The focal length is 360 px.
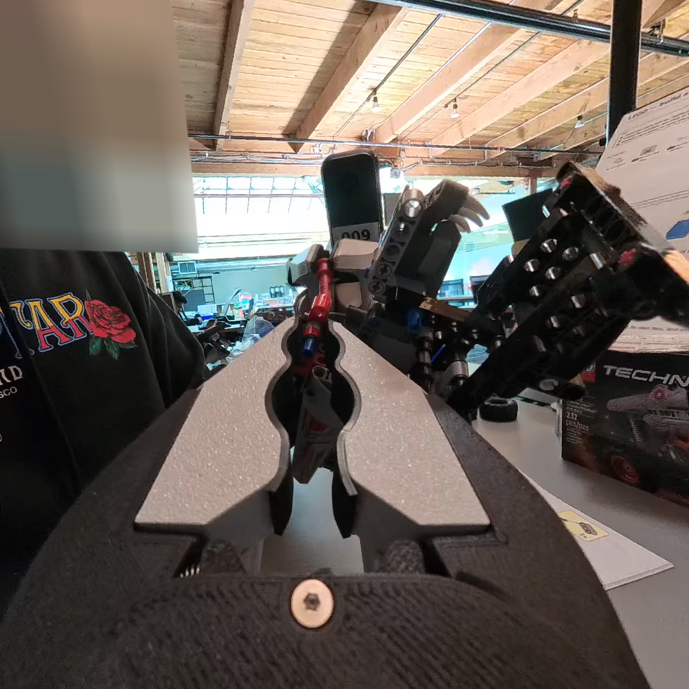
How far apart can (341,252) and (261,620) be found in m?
0.14

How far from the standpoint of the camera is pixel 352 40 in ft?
12.09

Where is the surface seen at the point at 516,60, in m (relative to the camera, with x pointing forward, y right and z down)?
(4.495, 1.967, -3.306)

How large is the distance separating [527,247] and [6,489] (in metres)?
0.32

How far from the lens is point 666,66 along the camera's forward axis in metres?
4.44

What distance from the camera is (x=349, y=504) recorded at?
0.236ft

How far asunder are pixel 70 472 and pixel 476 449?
29.5cm

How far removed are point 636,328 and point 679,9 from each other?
5499 millimetres

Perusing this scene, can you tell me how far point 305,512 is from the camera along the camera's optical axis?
0.36 m

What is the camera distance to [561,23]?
10.832 ft

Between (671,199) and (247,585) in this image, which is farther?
(671,199)

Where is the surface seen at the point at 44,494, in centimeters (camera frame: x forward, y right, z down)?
(22.4, -20.7, 10.4)

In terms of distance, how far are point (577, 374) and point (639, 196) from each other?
612 mm

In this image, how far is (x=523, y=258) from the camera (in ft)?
0.43

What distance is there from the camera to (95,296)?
304 mm

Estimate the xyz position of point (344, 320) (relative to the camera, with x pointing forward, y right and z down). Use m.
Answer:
(0.148, -0.001, -0.010)

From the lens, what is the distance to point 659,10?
3.74 meters

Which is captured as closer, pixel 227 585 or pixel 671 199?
pixel 227 585

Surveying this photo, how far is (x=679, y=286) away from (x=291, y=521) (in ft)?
1.14

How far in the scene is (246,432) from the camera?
0.08 meters
